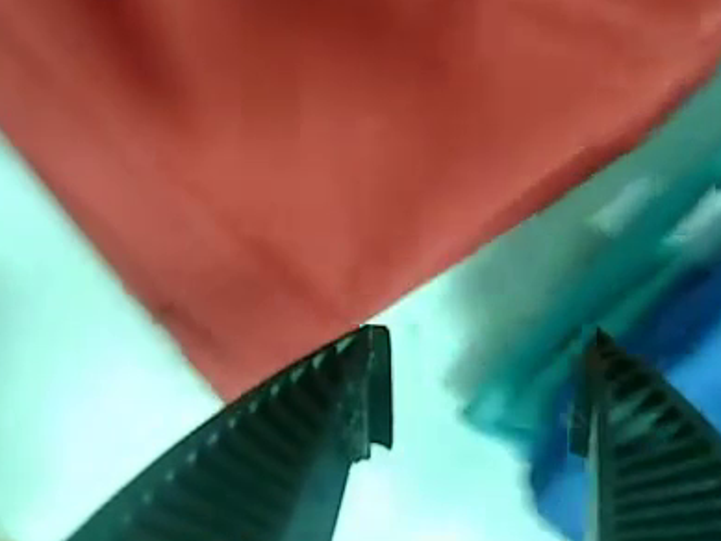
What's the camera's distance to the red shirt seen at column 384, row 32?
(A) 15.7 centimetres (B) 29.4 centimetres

(A) 15.7 centimetres

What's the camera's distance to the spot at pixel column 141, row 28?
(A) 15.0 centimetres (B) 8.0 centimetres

(A) 15.0 centimetres

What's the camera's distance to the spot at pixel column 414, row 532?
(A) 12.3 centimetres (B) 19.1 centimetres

(B) 19.1 centimetres

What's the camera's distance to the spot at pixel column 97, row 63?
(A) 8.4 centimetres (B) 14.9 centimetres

(B) 14.9 centimetres

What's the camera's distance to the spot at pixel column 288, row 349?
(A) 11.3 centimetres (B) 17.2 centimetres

(B) 17.2 centimetres

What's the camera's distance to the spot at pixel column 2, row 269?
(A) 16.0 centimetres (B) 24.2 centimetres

(A) 16.0 centimetres

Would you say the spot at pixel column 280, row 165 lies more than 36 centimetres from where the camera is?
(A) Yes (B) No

(B) No

